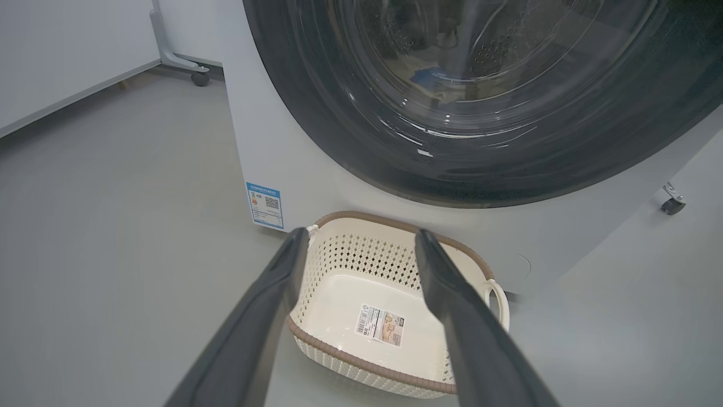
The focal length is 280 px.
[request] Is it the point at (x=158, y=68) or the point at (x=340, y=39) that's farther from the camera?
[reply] Out of the point at (x=158, y=68) and the point at (x=340, y=39), the one further from the camera is the point at (x=158, y=68).
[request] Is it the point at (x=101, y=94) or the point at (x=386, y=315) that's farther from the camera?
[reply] Out of the point at (x=101, y=94) and the point at (x=386, y=315), the one further from the camera is the point at (x=101, y=94).
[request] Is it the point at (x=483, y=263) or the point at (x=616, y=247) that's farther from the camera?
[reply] Out of the point at (x=483, y=263) and the point at (x=616, y=247), the one further from the camera is the point at (x=616, y=247).
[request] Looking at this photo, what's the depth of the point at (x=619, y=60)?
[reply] From the viewpoint of this photo, the point at (x=619, y=60) is 0.260 meters away.
